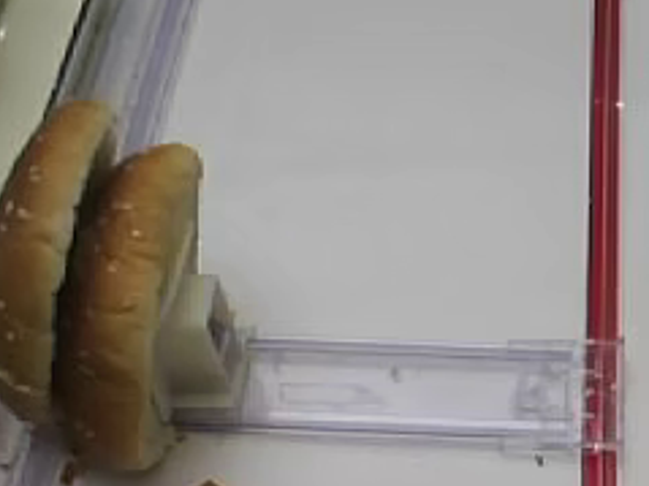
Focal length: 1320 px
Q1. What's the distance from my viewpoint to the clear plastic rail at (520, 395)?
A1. 40.1 cm

